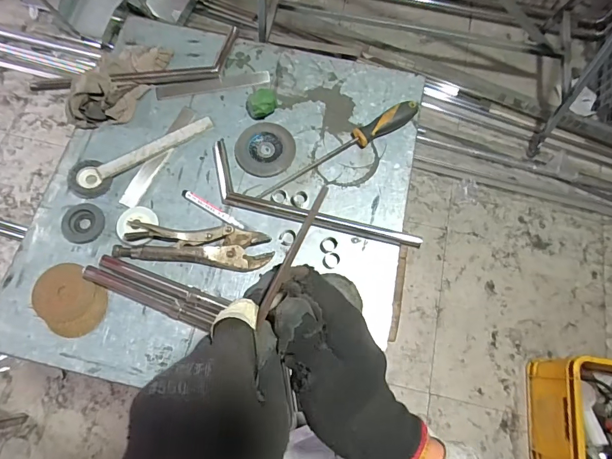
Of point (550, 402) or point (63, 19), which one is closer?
point (550, 402)

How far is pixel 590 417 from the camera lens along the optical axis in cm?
125.7

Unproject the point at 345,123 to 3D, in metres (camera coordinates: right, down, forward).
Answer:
(0.068, -0.180, 0.665)

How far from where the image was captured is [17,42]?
185.4 centimetres

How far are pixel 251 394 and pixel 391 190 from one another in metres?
0.456

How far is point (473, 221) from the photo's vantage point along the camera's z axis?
1588 millimetres

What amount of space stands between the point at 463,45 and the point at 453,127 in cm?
46.8

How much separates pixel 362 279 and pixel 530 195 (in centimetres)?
139.0

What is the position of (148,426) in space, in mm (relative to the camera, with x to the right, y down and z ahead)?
(-93, 116, 231)

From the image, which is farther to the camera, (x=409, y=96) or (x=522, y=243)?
(x=522, y=243)

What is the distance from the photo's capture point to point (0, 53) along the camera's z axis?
1.817 m

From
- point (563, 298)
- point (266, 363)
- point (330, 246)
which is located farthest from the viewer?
point (563, 298)

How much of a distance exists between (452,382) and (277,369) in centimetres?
131.0

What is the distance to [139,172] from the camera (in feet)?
2.028

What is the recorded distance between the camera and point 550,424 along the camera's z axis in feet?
4.037

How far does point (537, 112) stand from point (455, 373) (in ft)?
4.278

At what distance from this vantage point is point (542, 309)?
4.827ft

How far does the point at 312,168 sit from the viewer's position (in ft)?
2.082

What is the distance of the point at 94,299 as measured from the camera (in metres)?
0.556

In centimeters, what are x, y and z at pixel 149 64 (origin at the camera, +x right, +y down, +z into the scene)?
(-27.1, -28.7, 68.1)

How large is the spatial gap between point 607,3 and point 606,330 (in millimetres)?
1533

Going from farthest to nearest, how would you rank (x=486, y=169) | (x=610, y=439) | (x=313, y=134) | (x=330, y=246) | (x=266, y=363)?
1. (x=486, y=169)
2. (x=610, y=439)
3. (x=313, y=134)
4. (x=330, y=246)
5. (x=266, y=363)

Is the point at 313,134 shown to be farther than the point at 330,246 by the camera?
Yes
